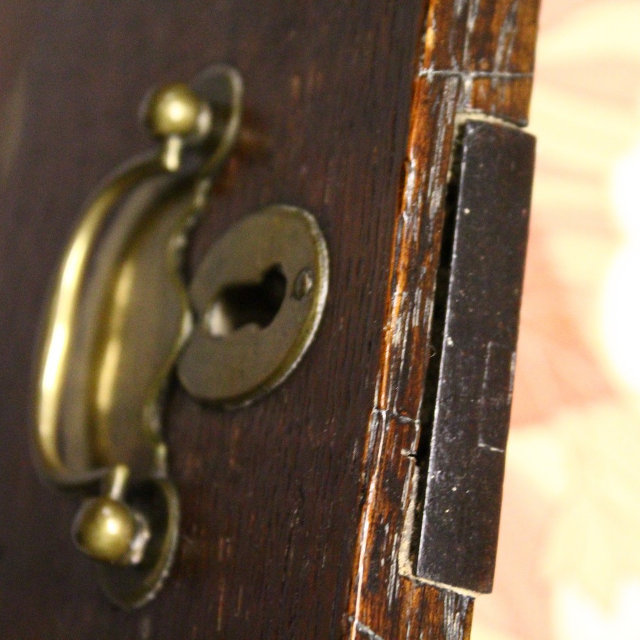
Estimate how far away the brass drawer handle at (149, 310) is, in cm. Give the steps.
Edge pixels: (227, 66), (122, 606)
Actual span ≈ 8.5 cm
Span in the image = sqrt((227 - 122)^2 + (606 - 66)^2) = 550 px
Focal length ≈ 2510 px
Depth = focal length * actual span / span in the image = 2510 * 8.5 / 550 = 38.8 cm
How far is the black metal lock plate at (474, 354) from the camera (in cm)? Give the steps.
Edge pixels: (503, 126), (453, 589)
Actual span ≈ 6.5 cm
Span in the image = sqrt((503 - 453)^2 + (589 - 126)^2) = 466 px
Depth = focal length * actual span / span in the image = 2510 * 6.5 / 466 = 35.0 cm
